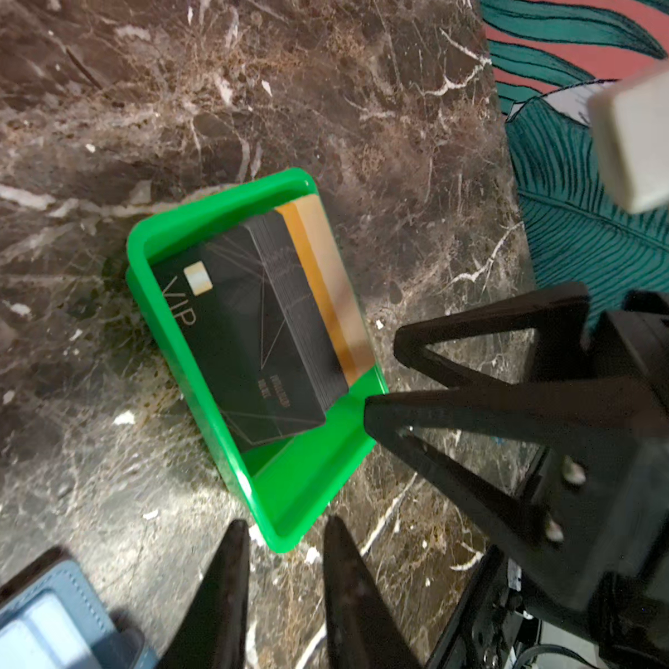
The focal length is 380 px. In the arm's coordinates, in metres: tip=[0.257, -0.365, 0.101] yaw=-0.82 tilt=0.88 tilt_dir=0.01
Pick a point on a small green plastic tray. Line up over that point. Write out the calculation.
Small green plastic tray: pixel (288, 477)
Spot straight below the gripper: (150, 474)
Error right in the picture: about 0.060 m
Error up in the picture: about -0.007 m
Picture right, in the arm's axes = (cos(yaw), sin(yaw)) = (cos(-0.82), sin(-0.82)) = (0.682, -0.731)
Picture up, in the arm's axes = (-sin(yaw), cos(yaw)) = (0.731, 0.682)
Move = error right * picture right + error up * picture up = 0.060 * (0.682, -0.731) + (-0.007) * (0.731, 0.682) = (0.036, -0.049) m
Goal = tip + move = (0.257, -0.365) + (0.036, -0.049) = (0.293, -0.414) m
Distance to move = sqrt(0.036^2 + (-0.049)^2) = 0.061 m
Lined up already (within 0.02 m)? 0.061 >= 0.02, so no
